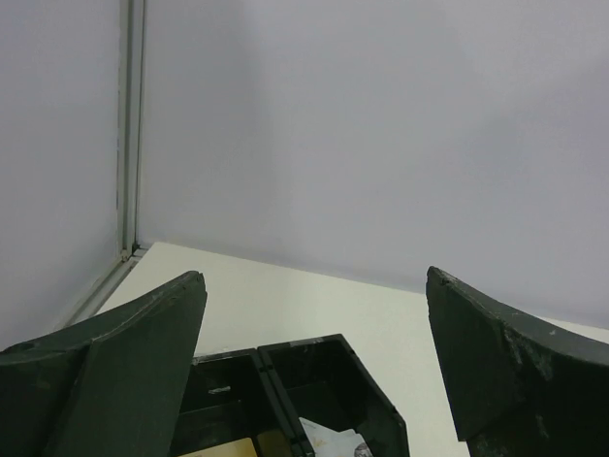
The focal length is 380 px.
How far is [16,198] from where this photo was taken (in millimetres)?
437

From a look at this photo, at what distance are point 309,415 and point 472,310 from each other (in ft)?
1.364

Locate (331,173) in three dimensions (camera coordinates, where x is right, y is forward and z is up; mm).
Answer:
(50, 712, 104)

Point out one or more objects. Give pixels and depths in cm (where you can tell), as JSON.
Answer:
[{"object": "silvery card", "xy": [336, 443], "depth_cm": 43.1}, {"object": "tan card", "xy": [214, 453]}]

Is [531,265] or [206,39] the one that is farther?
[531,265]

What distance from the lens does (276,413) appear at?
1.225 feet

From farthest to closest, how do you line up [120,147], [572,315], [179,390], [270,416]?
1. [572,315]
2. [120,147]
3. [270,416]
4. [179,390]

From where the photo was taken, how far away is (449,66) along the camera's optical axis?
63.0cm

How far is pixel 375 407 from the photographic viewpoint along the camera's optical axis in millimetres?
424

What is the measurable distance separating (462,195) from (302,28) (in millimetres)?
422

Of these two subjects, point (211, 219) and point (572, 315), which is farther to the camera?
point (572, 315)

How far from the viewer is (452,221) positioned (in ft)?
2.475

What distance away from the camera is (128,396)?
0.295 feet

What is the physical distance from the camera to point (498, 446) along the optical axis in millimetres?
88

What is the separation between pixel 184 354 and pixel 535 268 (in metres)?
0.863

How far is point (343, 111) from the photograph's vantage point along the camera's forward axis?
663 mm

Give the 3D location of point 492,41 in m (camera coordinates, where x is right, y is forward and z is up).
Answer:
(0.309, 0.612, 0.308)

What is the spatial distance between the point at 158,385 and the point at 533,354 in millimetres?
94
